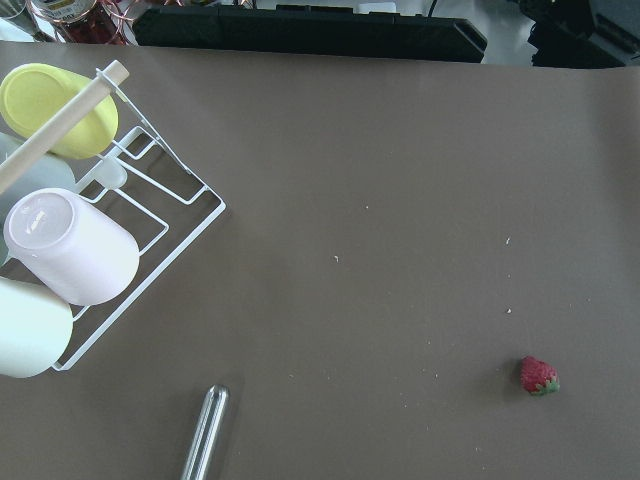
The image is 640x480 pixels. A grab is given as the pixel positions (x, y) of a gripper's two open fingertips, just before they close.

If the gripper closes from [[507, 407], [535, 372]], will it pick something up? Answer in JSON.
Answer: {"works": false, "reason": "finger_hits_object"}

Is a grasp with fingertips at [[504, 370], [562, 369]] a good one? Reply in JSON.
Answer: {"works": true}

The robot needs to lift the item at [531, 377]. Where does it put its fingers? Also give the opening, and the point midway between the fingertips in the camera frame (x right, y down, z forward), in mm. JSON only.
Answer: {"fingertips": [[534, 406], [536, 346]], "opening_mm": 55, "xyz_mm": [202, 126, 439]}

